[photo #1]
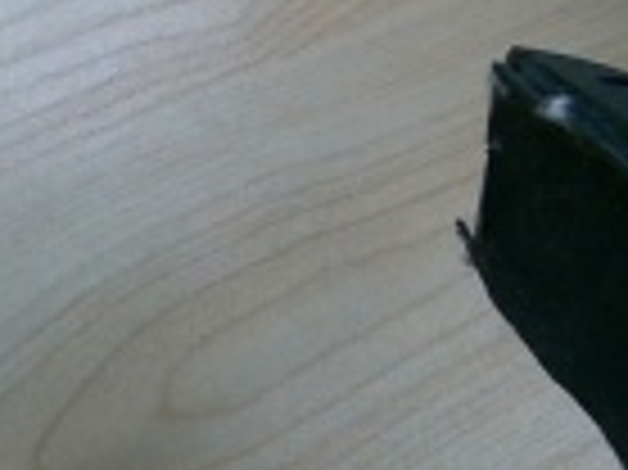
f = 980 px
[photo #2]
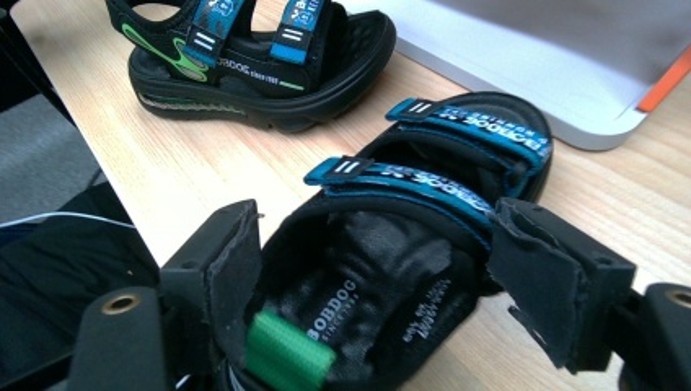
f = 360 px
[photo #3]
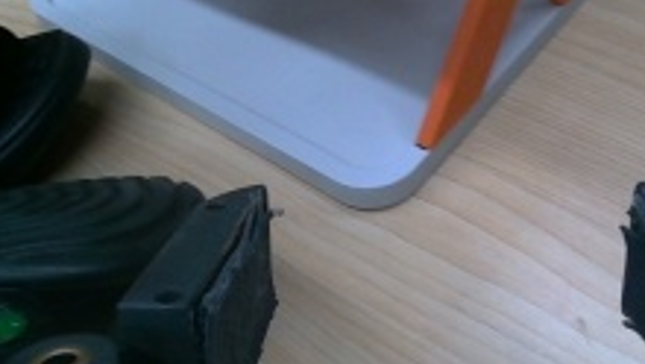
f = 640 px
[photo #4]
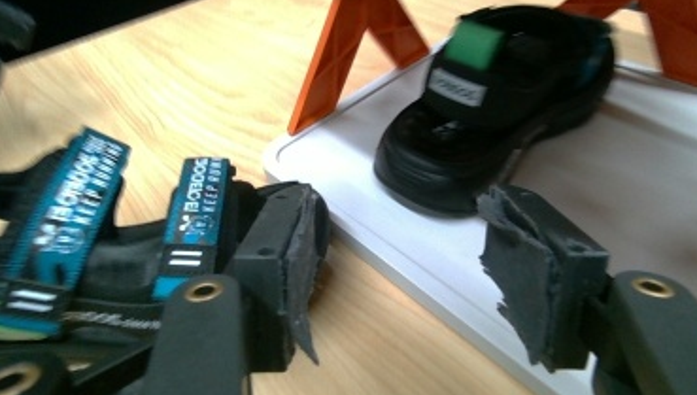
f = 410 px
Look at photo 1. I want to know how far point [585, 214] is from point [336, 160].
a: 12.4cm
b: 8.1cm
b: 8.1cm

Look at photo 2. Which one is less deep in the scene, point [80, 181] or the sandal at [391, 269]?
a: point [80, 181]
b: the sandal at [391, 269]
b: the sandal at [391, 269]

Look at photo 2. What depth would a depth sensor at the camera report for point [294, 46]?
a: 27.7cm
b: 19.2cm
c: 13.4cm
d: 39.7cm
b: 19.2cm

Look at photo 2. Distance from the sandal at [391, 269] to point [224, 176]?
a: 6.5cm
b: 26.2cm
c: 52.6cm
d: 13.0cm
d: 13.0cm

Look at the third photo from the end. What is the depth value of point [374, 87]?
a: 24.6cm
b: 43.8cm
a: 24.6cm

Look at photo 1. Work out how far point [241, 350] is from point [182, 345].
0.9cm

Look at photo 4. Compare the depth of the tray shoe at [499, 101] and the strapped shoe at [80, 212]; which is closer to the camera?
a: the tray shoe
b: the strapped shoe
b: the strapped shoe

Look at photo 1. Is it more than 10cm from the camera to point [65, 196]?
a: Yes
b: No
a: Yes

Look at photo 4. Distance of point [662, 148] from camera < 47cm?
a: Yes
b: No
a: Yes

